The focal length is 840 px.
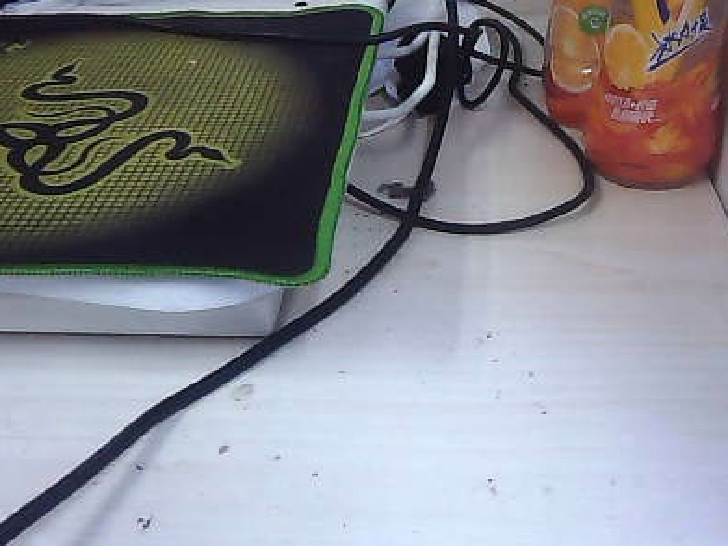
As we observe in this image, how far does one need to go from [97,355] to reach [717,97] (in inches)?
12.40

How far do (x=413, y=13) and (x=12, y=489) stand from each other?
1.221 ft

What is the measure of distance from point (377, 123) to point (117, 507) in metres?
0.252

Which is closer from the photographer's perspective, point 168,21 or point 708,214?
point 708,214

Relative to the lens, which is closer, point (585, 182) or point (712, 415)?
point (712, 415)

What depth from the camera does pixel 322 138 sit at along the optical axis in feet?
1.148

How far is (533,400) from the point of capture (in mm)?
314

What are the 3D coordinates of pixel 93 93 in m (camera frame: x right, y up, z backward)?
(-0.124, 0.082, -0.397)

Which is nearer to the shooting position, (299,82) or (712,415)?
(712,415)

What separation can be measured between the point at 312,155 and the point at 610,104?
17.3 cm

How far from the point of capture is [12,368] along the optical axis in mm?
343

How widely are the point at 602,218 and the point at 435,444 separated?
17.2 cm

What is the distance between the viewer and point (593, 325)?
348 millimetres

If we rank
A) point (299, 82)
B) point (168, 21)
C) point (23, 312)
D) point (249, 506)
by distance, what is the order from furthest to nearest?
1. point (168, 21)
2. point (299, 82)
3. point (23, 312)
4. point (249, 506)

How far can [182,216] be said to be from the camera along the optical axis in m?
0.307

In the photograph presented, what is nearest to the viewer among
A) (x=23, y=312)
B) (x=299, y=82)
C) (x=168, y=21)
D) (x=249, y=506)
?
(x=249, y=506)

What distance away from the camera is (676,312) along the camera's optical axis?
1.154 feet

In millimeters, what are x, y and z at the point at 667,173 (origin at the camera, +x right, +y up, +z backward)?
(154, 50, -425)

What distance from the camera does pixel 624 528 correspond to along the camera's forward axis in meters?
0.265

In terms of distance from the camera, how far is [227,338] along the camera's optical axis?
35.1 cm

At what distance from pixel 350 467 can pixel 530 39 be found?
15.66 inches

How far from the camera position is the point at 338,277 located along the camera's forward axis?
1.256 ft

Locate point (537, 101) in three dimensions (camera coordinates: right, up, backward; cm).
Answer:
(10.7, 10.5, -52.0)
